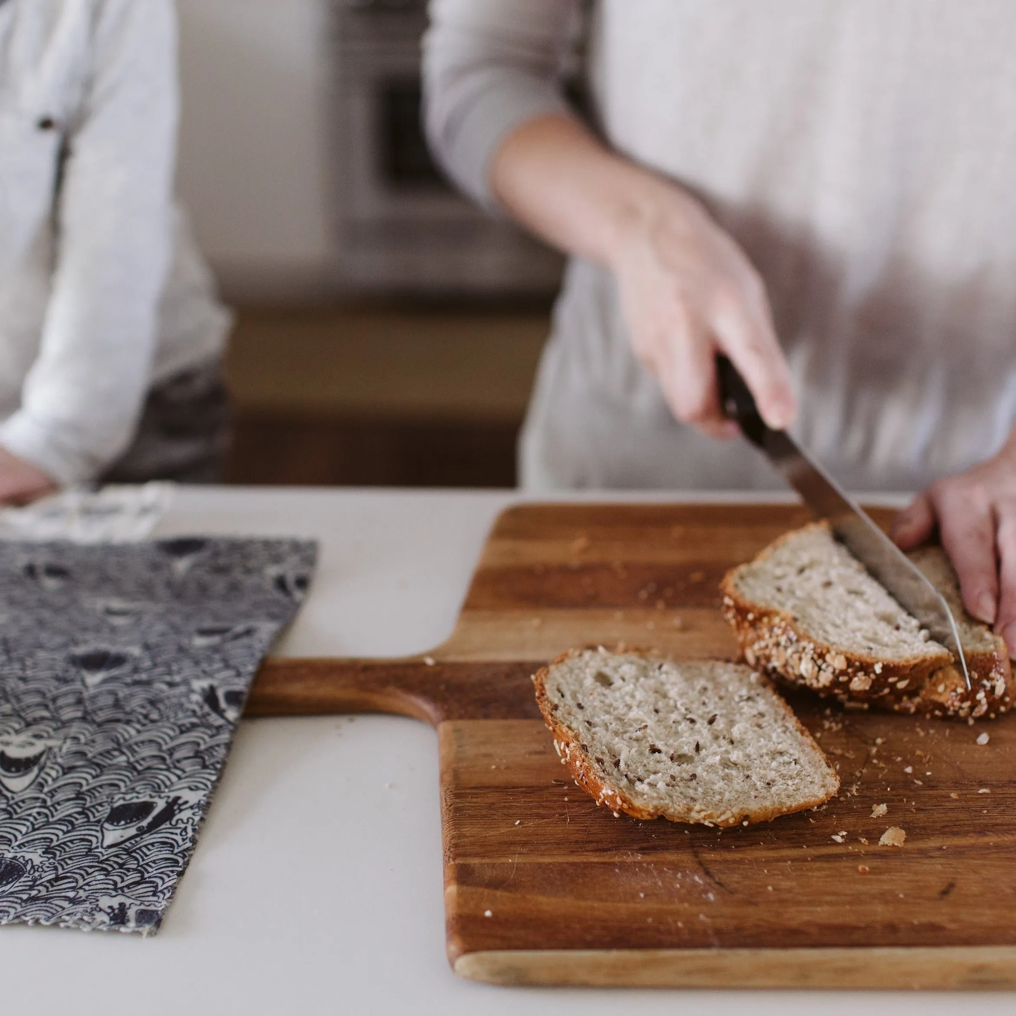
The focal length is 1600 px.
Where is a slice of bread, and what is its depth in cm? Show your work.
Position in the image: (682, 739)
Edges: (538, 697), (837, 785)
Span in the image = sqrt((837 - 538)^2 + (785 - 697)^2) = 312 px
Physical span: about 12.2 cm
Depth = focal length * physical span / span in the image = 1600 * 12.2 / 312 = 62.6 cm
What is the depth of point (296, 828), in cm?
60.5
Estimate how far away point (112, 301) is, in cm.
76.0
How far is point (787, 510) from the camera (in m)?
0.797
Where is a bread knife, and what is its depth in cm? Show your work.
Position in the image: (841, 514)
Edges: (716, 359), (969, 688)
Span in the image = sqrt((969 - 716)^2 + (688 - 359)^2) = 415 px
Physical span: about 18.6 cm
Depth = focal length * physical span / span in the image = 1600 * 18.6 / 415 = 71.7 cm
